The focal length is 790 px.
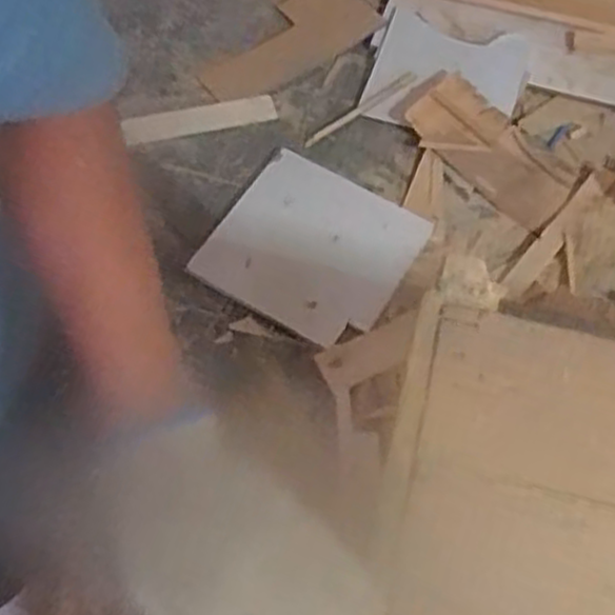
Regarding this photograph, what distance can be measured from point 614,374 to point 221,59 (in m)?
1.537

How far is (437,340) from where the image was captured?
563 millimetres

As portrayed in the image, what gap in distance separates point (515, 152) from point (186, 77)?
0.778 m

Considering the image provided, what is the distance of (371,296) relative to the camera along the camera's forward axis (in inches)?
59.75

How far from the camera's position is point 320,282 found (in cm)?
153.6

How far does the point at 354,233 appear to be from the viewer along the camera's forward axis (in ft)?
5.199

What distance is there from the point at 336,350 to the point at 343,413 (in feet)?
0.408

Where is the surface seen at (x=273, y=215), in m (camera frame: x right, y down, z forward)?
(-0.070, -0.188, 1.605)

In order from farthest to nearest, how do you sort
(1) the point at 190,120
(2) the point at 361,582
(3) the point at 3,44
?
1. (1) the point at 190,120
2. (2) the point at 361,582
3. (3) the point at 3,44

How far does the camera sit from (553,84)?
1.726 metres

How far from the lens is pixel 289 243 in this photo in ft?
5.182

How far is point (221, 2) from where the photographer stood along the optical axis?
195.4 centimetres

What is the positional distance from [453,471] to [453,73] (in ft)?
4.606

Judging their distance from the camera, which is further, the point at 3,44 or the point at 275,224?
the point at 275,224

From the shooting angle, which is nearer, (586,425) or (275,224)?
(586,425)

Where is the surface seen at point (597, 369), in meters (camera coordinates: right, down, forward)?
(0.197, 0.041, 0.542)

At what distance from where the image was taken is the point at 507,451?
51.8 centimetres

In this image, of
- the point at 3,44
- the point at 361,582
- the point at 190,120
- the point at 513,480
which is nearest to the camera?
the point at 3,44

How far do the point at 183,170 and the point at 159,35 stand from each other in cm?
47.2

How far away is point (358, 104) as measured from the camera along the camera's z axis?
1765mm

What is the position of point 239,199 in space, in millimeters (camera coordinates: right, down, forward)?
(-140, -223, 1619)

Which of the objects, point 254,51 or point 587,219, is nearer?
point 587,219

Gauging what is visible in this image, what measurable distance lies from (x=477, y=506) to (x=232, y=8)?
1.706 m
